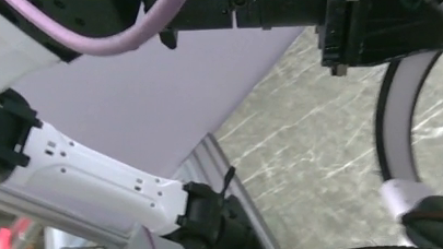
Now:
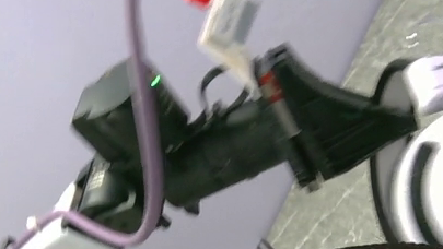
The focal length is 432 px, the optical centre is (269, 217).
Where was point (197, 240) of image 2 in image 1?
[140, 116]
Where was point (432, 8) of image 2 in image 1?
out of view
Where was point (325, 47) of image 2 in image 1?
out of view
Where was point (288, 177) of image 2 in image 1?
[253, 75]
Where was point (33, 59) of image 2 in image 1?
out of view
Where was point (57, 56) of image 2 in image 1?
out of view
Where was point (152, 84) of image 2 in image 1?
out of view
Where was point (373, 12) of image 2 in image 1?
out of view
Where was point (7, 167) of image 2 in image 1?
out of view
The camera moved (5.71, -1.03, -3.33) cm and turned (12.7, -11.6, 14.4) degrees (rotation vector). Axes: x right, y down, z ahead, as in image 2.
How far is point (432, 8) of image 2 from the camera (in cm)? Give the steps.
In image 1: out of view, so can't triangulate
Estimated depth ≈ 68.6 cm
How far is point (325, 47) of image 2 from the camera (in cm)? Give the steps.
In image 1: out of view, so can't triangulate
Estimated depth ≈ 83.0 cm
